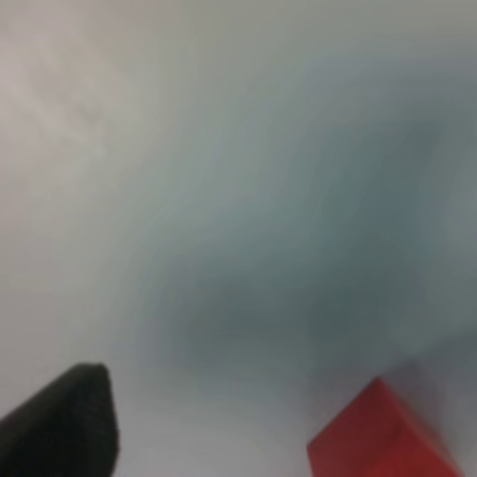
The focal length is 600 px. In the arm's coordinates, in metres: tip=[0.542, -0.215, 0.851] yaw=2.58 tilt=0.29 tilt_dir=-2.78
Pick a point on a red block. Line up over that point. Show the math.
Red block: at (385, 437)
Where the gripper would land: (265, 282)
Error right in the image ~ 0.035 m
Error up in the image ~ -0.046 m
Image right, in the arm's axes = (cos(yaw), sin(yaw)) = (cos(2.58), sin(2.58)) = (-0.846, 0.533)
Image up, in the arm's axes = (-sin(yaw), cos(yaw)) = (-0.533, -0.846)
Move = error right * image right + error up * image up = 0.035 * (-0.846, 0.533) + (-0.046) * (-0.533, -0.846) = (-0.005, 0.058) m
Goal = tip + move = (0.542, -0.215) + (-0.005, 0.058) = (0.537, -0.157) m
Length of the move = sqrt((-0.005)**2 + 0.058**2) = 0.058 m
Lined up to begin with (within 0.02 m)? 0.058 >= 0.02, so no
